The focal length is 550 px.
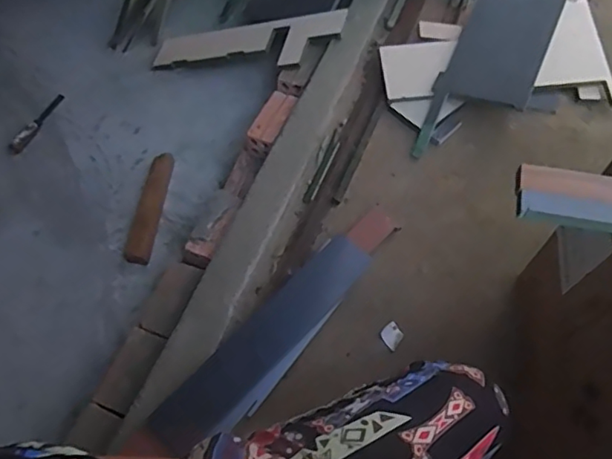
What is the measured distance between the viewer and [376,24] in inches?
61.38

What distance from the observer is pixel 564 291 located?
36.97 inches

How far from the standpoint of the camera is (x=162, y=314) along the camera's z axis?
1.177 m

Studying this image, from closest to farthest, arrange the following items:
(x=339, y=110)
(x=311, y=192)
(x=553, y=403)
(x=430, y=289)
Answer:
(x=553, y=403) < (x=430, y=289) < (x=311, y=192) < (x=339, y=110)

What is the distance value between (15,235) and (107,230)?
0.865 ft

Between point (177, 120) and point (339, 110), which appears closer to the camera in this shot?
point (339, 110)

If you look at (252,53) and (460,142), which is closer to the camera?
(460,142)

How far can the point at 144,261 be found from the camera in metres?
1.396

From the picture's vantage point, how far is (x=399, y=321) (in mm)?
1132

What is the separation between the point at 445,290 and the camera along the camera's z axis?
1.169 metres

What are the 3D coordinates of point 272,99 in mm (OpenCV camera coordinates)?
(-88, -337, 1463)

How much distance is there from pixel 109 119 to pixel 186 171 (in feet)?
0.977

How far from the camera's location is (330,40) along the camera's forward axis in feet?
4.953

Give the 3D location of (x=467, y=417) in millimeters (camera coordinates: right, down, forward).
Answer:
(154, 180, 519)

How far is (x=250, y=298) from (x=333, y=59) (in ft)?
2.266

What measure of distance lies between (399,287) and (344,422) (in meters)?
0.688

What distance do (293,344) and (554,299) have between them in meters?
0.487

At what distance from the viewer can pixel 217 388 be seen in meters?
1.015

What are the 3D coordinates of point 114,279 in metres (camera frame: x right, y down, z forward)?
(-0.470, 0.124, 1.351)

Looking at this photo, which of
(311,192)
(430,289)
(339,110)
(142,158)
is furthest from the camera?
(142,158)

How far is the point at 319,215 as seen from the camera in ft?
4.149

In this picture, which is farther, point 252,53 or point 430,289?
point 252,53

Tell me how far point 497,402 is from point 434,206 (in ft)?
2.551
